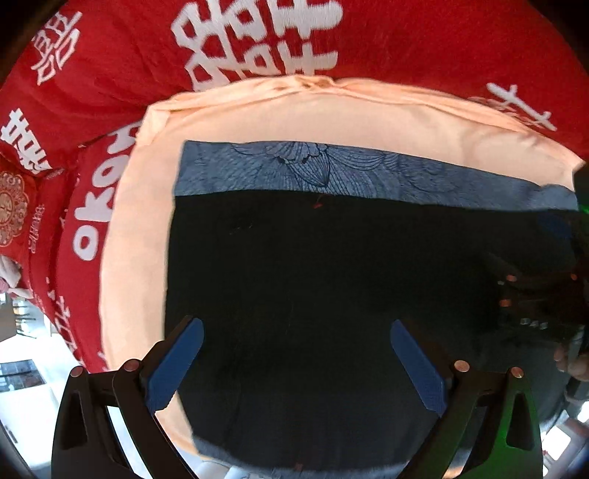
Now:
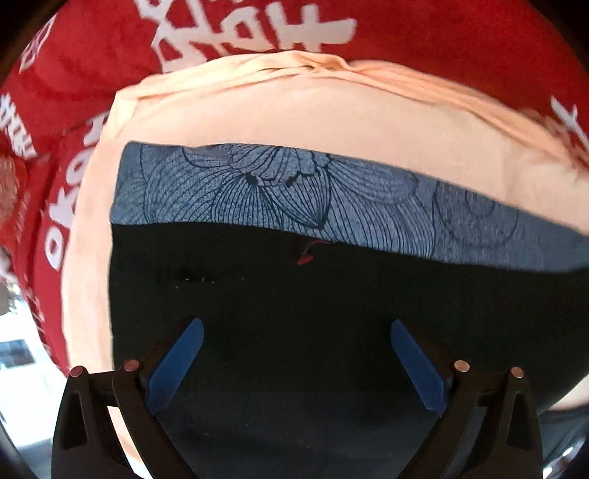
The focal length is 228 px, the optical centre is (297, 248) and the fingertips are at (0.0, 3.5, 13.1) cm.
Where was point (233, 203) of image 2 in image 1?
[269, 175]
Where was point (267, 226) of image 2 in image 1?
[291, 188]
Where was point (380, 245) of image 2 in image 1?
[364, 193]
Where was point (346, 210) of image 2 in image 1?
[340, 175]
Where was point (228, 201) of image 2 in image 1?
[266, 174]
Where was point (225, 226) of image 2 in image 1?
[264, 190]
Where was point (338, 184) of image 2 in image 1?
[333, 160]
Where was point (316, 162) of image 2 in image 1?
[319, 149]
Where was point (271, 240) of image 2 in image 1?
[295, 196]
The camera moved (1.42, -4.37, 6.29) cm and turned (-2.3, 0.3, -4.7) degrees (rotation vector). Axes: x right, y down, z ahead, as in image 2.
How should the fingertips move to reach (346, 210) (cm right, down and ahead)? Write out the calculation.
Same point in image 1: (340, 175)
Lens distortion: too large to triangulate
Depth by eye: about 15.0 cm
Right of the camera = (x - centre x) * depth / focal length = (346 - 297) * 15.0 / 228 = 3.2 cm
Down from the camera = (y - centre y) * depth / focal length = (210 - 248) * 15.0 / 228 = -2.5 cm
From the fingertips = (right, down, depth) - fingertips = (3.2, -2.5, 15.0) - (0.0, 3.5, 13.1) = (3.2, -6.0, 1.9) cm
Would closing now pinch that exact spot? no
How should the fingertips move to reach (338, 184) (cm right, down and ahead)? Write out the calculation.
Same point in image 1: (333, 160)
Lens distortion: too large to triangulate
Depth by eye: about 15.4 cm
Right of the camera: about 2.9 cm
Down from the camera: about -4.5 cm
From the fingertips = (right, down, depth) - fingertips = (2.9, -4.5, 15.4) - (0.0, 3.5, 13.1) = (2.9, -8.0, 2.3) cm
Would closing now pinch that exact spot? no
